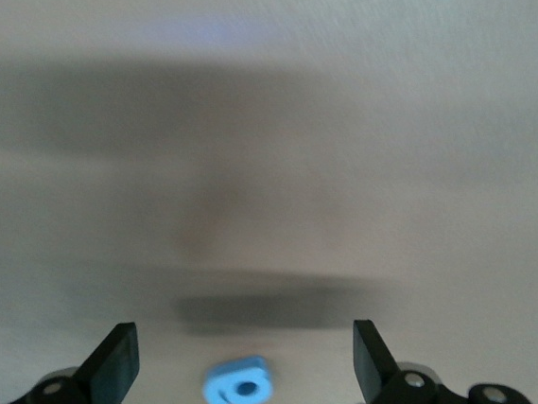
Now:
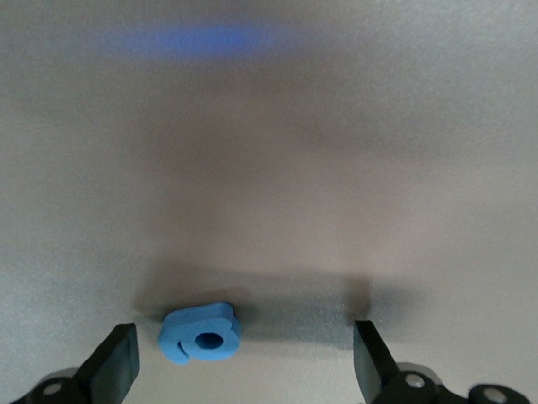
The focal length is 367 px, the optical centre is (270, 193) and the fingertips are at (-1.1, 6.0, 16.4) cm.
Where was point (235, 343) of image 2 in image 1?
[268, 389]
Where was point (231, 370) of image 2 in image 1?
out of view
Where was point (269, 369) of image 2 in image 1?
out of view
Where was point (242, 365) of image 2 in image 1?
out of view
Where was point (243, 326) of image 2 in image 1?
[274, 375]
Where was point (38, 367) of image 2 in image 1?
out of view
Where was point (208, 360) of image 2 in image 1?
out of view
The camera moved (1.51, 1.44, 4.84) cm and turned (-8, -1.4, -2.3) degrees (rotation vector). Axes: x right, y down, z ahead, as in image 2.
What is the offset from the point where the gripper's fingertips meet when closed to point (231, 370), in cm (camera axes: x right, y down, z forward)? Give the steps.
Match in image 1: out of view, so can't triangulate
Estimated depth: about 16.1 cm
Right of the camera = (x - centre x) * depth / focal length = (231 - 270) * 16.1 / 367 = -1.7 cm
Down from the camera = (y - centre y) * depth / focal length = (370 - 193) * 16.1 / 367 = 7.8 cm
From the fingertips = (right, down, depth) - fingertips = (-1.7, 7.8, 16.1) - (-1.1, 6.0, 16.4) = (-0.6, 1.8, -0.3) cm
Between the fingers? maybe
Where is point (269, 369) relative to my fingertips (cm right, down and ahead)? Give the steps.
Match in image 1: out of view, so can't triangulate
Estimated depth: about 16.0 cm
Right of the camera = (x - centre x) * depth / focal length = (269 - 270) * 16.0 / 367 = 0.0 cm
Down from the camera = (y - centre y) * depth / focal length = (369 - 193) * 16.0 / 367 = 7.7 cm
From the fingertips = (right, down, depth) - fingertips = (0.0, 7.7, 16.0) - (-1.1, 6.0, 16.4) = (1.1, 1.7, -0.4) cm
Between the fingers? maybe
